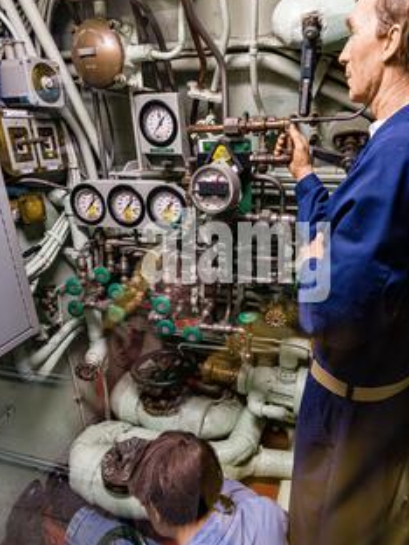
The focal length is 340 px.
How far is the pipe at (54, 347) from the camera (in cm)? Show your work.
Edge pixels: (29, 367), (81, 318)
Real span ≈ 31.5 cm
Span in pixels = sqrt((81 - 29)^2 + (367 - 318)^2) = 71 px
Distance = focal length * real span / span in pixels = 340 * 31.5 / 71 = 150.8 cm
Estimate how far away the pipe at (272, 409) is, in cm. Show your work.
Edge pixels: (247, 396), (292, 422)
Real span ≈ 21.3 cm
Span in pixels = sqrt((292 - 247)^2 + (422 - 396)^2) = 52 px
Distance = focal length * real span / span in pixels = 340 * 21.3 / 52 = 139.3 cm
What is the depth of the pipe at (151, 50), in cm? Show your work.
Edge pixels: (126, 63), (186, 18)
Real span ≈ 26.3 cm
Span in pixels = sqrt((186 - 126)^2 + (63 - 18)^2) = 75 px
Distance = focal length * real span / span in pixels = 340 * 26.3 / 75 = 119.2 cm
